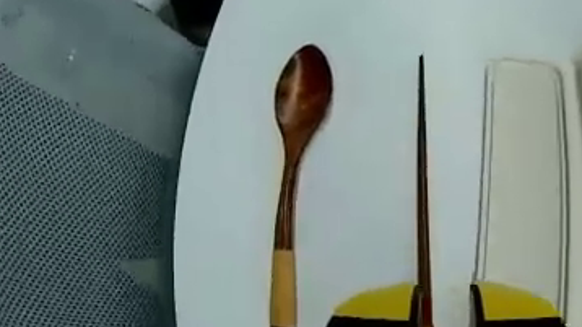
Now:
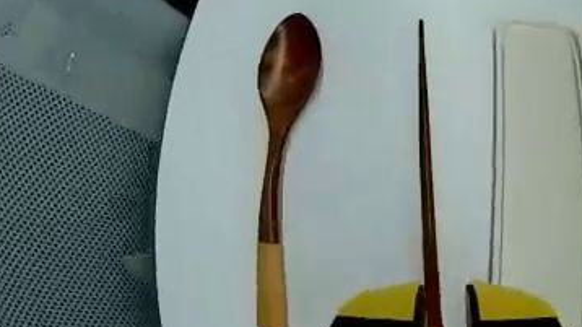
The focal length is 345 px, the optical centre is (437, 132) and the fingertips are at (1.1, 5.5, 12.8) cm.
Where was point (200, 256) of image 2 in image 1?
[217, 262]
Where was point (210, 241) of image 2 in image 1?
[227, 249]
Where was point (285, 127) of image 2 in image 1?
[299, 148]
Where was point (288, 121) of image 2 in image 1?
[302, 143]
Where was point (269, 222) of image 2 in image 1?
[284, 231]
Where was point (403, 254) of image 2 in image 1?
[399, 259]
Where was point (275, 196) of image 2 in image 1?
[290, 208]
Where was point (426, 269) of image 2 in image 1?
[420, 271]
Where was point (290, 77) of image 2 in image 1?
[303, 103]
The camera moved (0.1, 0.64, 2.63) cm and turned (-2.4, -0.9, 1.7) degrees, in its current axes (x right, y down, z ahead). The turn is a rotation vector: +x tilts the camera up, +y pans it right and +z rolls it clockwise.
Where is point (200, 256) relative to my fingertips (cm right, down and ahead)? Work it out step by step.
Same point in image 1: (217, 262)
Lens distortion: too large to triangulate
Depth ≈ 14.7 cm
Right of the camera ≈ -13.0 cm
Down from the camera ≈ 6.8 cm
From the fingertips = (right, down, depth) − fingertips = (-13.0, 6.8, 14.7) − (1.1, 5.5, 12.8) = (-14.1, 1.3, 1.9) cm
Between the fingers? no
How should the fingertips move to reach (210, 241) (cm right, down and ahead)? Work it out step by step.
Same point in image 1: (227, 249)
Lens distortion: too large to triangulate
Depth ≈ 15.1 cm
Right of the camera ≈ -12.3 cm
Down from the camera ≈ 6.0 cm
From the fingertips = (right, down, depth) − fingertips = (-12.3, 6.0, 15.1) − (1.1, 5.5, 12.8) = (-13.4, 0.5, 2.3) cm
Between the fingers? no
